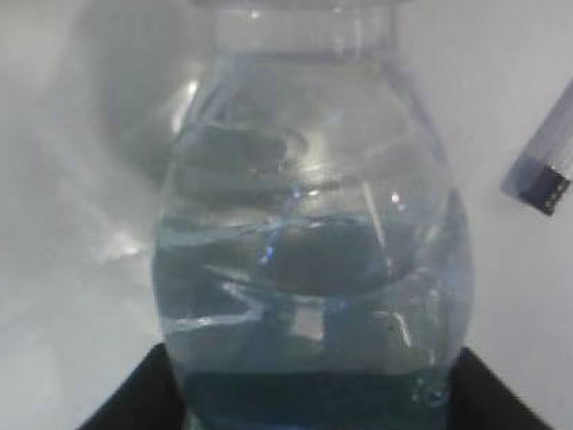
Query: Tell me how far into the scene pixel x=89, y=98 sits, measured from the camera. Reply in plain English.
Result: Around 134 mm.
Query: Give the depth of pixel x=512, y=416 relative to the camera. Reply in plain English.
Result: It's roughly 91 mm from the lens.
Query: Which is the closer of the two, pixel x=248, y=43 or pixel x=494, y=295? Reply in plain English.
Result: Pixel x=248, y=43 is closer.
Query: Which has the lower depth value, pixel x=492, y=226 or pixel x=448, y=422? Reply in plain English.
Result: Pixel x=448, y=422 sits closer.
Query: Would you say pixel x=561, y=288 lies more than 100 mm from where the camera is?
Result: yes
